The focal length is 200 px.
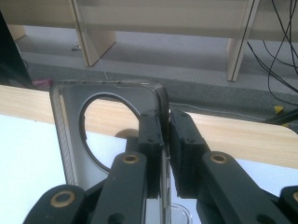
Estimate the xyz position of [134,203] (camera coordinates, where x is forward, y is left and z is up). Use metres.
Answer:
(0.051, 0.004, -0.023)

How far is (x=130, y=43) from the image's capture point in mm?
2150

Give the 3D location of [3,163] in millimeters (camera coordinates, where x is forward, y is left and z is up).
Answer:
(263, 194, -69)

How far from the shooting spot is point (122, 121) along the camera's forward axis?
341 mm

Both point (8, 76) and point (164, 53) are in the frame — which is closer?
point (8, 76)

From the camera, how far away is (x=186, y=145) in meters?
0.074

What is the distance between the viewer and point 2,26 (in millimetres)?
1124

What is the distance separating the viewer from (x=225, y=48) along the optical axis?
2.020m

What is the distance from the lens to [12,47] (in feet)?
3.962

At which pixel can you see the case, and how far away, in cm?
[69, 135], 11.1 cm

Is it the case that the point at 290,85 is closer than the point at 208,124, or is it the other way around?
the point at 208,124

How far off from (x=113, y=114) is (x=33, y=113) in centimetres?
14.9

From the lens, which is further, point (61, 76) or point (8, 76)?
point (61, 76)

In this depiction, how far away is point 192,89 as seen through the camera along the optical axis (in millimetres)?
1525

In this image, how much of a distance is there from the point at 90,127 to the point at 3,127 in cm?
13.7

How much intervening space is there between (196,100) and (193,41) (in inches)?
39.11

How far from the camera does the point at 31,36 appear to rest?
7.863 feet

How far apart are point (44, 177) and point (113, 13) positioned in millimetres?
1452
